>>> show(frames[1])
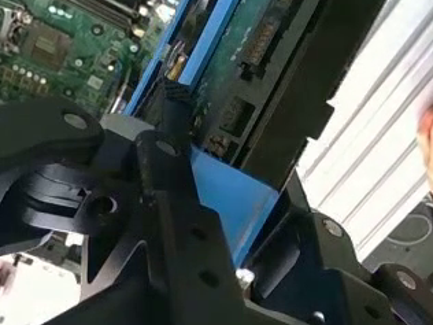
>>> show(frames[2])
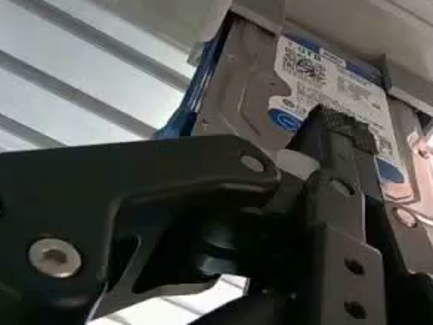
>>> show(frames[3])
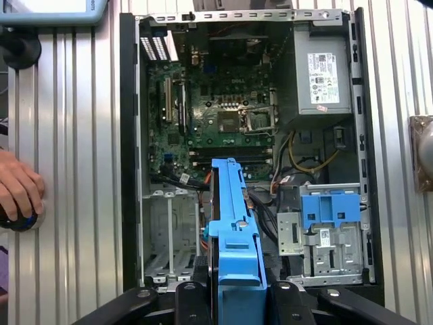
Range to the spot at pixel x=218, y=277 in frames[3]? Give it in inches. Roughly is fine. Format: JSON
{"result_in": 5}

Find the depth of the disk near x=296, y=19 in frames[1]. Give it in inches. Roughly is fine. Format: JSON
{"result_in": 5}

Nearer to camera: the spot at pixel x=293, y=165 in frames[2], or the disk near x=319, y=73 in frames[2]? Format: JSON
{"result": "spot at pixel x=293, y=165 in frames[2]"}

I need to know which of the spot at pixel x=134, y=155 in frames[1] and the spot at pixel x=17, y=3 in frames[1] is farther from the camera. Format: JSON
{"result": "spot at pixel x=17, y=3 in frames[1]"}

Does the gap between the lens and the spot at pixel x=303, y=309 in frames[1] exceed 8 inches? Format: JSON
{"result": false}

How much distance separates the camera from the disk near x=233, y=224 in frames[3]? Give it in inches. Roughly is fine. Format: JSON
{"result_in": 6}

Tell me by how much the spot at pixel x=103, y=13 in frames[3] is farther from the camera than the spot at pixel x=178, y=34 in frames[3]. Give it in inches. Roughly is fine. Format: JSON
{"result_in": 4}

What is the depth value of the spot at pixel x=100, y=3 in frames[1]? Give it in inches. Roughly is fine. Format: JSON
{"result_in": 19}

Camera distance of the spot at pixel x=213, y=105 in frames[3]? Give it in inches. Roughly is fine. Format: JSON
{"result_in": 21}

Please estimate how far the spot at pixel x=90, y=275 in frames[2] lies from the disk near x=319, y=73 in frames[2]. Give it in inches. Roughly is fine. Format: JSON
{"result_in": 8}

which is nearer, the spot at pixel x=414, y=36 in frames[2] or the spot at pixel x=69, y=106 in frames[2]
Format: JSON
{"result": "spot at pixel x=414, y=36 in frames[2]"}

